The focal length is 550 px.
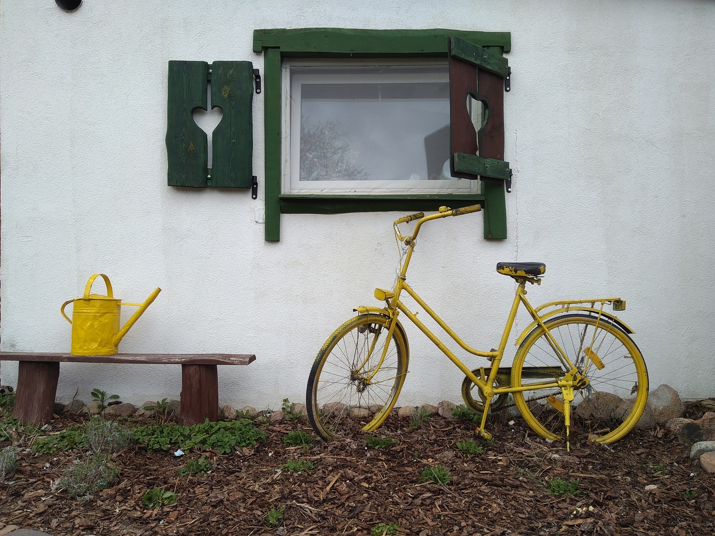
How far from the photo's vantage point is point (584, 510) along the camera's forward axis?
103 inches

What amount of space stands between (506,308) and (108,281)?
9.10 ft

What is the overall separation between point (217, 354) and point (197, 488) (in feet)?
3.69

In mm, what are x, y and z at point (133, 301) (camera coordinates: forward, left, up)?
(3973, 1611, -243)

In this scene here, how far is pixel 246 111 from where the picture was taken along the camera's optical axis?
3879 millimetres

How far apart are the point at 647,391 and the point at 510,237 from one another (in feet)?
4.31

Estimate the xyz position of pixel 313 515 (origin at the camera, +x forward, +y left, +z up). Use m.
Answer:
(2.55, 0.20, -1.14)

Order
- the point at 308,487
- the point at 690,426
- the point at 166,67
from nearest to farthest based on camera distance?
the point at 308,487, the point at 690,426, the point at 166,67

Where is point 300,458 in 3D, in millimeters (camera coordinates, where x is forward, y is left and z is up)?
(3131, 324, -1076)

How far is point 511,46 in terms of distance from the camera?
13.0ft

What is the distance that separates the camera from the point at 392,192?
4051 millimetres

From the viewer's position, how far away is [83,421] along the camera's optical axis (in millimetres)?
3734

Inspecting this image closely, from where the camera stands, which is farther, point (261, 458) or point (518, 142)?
point (518, 142)

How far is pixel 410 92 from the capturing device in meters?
4.19

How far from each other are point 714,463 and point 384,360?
187cm

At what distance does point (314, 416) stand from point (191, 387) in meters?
0.93

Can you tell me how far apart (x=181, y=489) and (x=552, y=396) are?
2237mm

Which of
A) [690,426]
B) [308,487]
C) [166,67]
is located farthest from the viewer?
[166,67]

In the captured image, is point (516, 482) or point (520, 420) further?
point (520, 420)

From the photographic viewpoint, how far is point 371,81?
164 inches

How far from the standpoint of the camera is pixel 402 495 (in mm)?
2717

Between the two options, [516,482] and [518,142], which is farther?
[518,142]

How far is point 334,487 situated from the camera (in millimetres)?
2793
